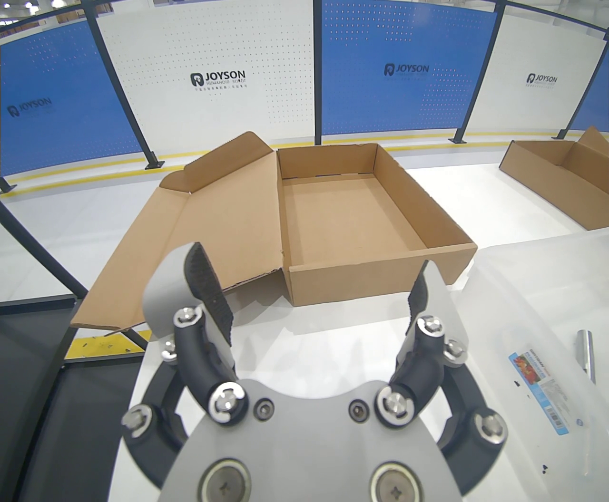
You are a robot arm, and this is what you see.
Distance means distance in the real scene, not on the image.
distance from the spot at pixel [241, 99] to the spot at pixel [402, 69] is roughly 1.2 m
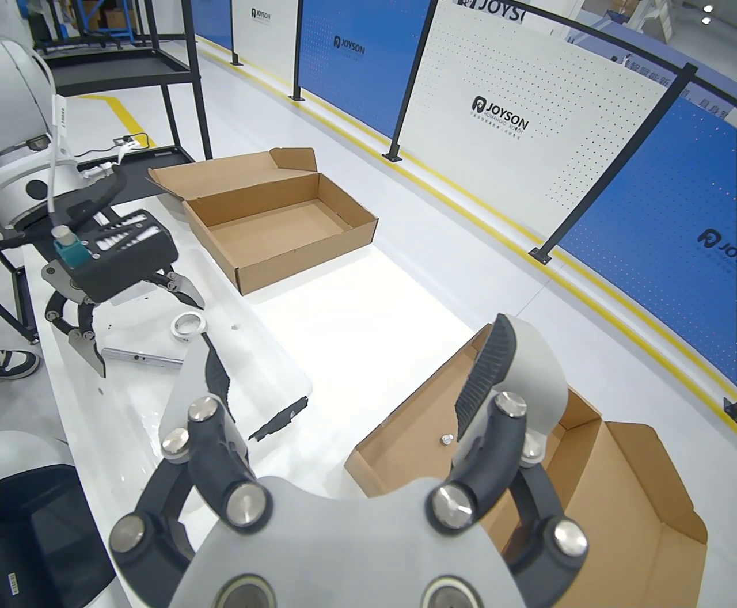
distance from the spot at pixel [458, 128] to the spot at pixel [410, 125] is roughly 0.3 m
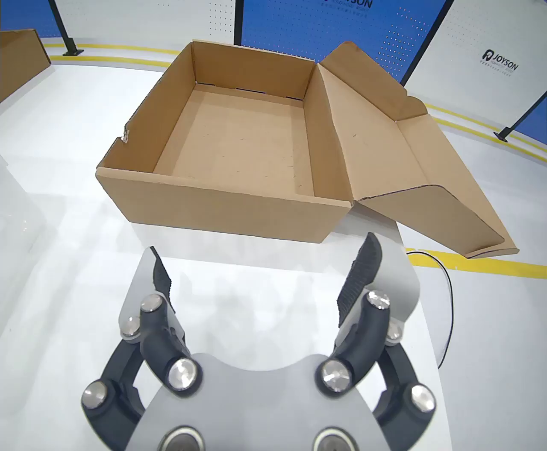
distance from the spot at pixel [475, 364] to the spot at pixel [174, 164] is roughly 1.5 m
